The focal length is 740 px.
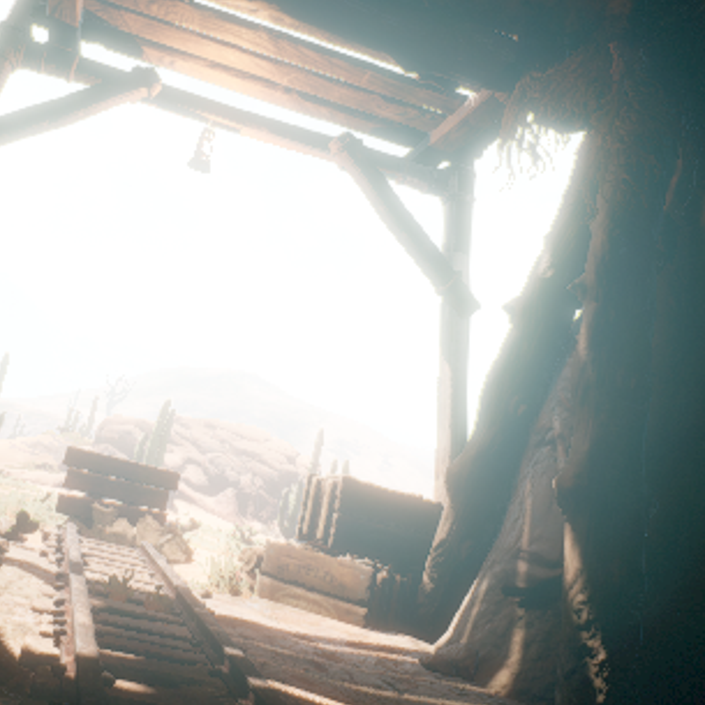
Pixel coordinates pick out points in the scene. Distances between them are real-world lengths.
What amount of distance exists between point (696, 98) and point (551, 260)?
155cm

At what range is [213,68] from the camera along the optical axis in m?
6.66

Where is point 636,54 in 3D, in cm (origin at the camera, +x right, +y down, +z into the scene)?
(175, -190, 472)

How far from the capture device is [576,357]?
5.00 metres

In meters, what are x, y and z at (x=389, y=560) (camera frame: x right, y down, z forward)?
(0.25, 1.70, 6.73)

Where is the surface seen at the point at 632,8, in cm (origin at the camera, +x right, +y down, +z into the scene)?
(172, -218, 467)

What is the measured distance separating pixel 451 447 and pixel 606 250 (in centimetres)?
281

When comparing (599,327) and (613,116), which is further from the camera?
(599,327)

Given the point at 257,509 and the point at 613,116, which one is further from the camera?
the point at 257,509

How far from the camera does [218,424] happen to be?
132 feet

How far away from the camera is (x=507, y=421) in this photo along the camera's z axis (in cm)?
612

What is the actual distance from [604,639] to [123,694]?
2.74m

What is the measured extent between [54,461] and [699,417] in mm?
34243

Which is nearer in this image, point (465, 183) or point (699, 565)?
point (699, 565)

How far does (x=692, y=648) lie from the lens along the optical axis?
15.0 ft

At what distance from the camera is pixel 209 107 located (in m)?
6.93

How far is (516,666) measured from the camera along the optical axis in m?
5.11

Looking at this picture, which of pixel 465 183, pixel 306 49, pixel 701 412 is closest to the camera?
pixel 701 412

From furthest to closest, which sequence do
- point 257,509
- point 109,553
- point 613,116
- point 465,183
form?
point 257,509 → point 465,183 → point 109,553 → point 613,116

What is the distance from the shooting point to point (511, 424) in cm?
612

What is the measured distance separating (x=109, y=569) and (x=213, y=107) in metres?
4.28

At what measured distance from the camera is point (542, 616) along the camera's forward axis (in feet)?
17.1

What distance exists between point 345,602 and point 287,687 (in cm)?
243
